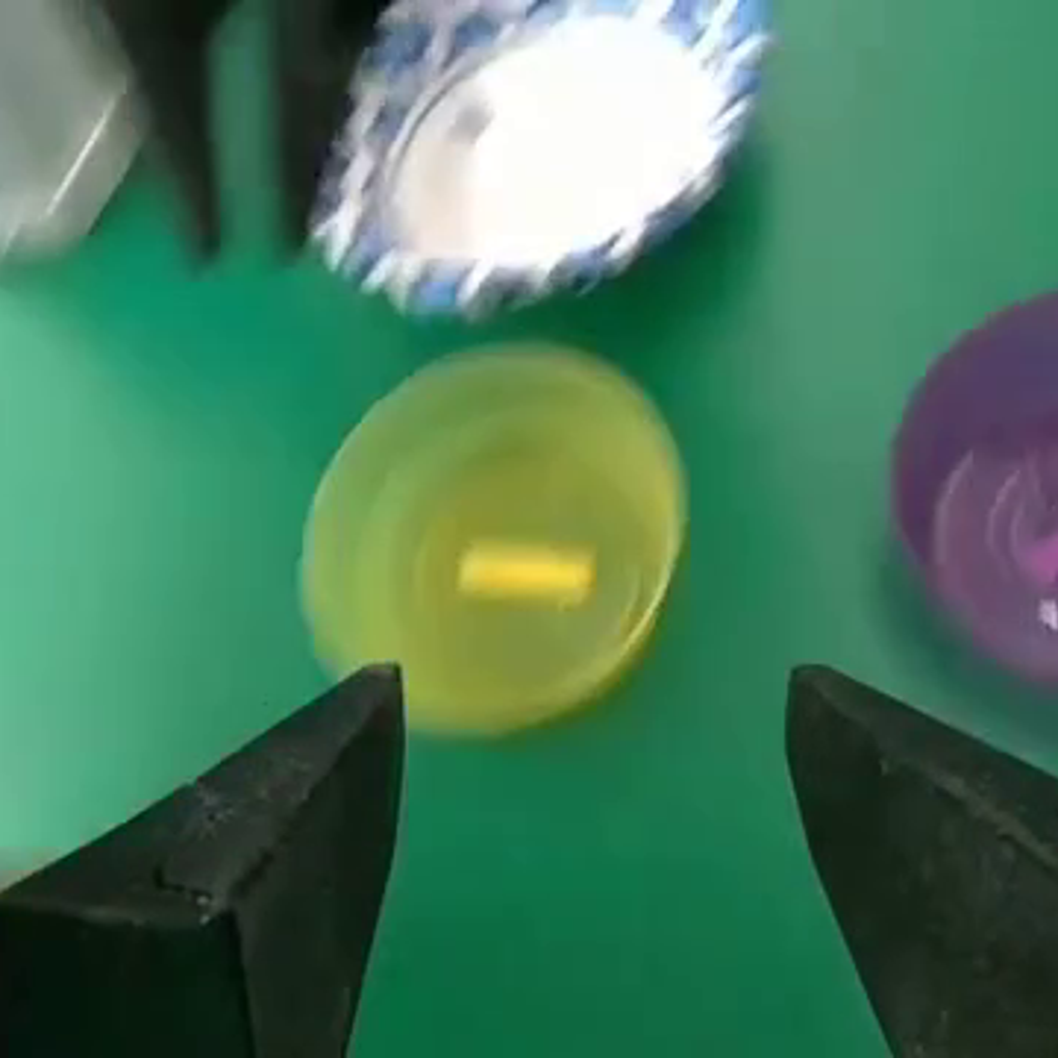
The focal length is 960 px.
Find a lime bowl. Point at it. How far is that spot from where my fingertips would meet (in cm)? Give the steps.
Where the fingertips would meet: pixel (599, 705), depth ~ 11.0 cm
Lime bowl: pixel (486, 662), depth ~ 30.6 cm
Forward = object depth - fingertip depth = 30.6 - 11.0 = 19.6 cm
Right of the fingertips ~ -1.8 cm
Down from the fingertips ~ 2.1 cm
Distance = sqrt(forward**2 + right**2 + down**2) = sqrt(19.6**2 + (-1.8)**2 + 2.1**2) = 19.8 cm
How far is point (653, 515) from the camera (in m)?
0.30
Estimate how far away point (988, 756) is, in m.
0.08
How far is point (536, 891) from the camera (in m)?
0.28
